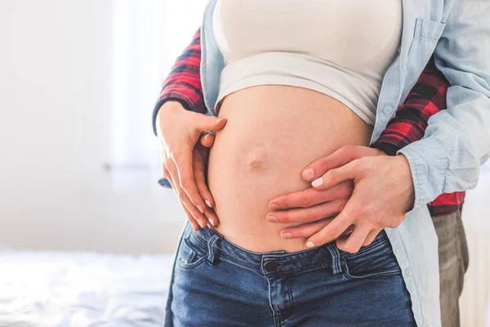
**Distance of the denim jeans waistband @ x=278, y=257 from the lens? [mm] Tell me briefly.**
The denim jeans waistband @ x=278, y=257 appears at a camera distance of 1279 millimetres.

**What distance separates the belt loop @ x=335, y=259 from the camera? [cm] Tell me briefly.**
From the lens, the belt loop @ x=335, y=259 is about 126.5 centimetres away.

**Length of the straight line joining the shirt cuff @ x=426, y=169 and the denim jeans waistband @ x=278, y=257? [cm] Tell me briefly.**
The shirt cuff @ x=426, y=169 and the denim jeans waistband @ x=278, y=257 are 28.6 centimetres apart.

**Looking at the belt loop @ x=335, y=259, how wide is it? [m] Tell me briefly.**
The width across the belt loop @ x=335, y=259 works out to 0.014 metres.

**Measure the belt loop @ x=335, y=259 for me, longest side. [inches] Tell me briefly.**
The object referred to as the belt loop @ x=335, y=259 is roughly 2.2 inches long.

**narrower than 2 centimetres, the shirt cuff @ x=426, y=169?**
no

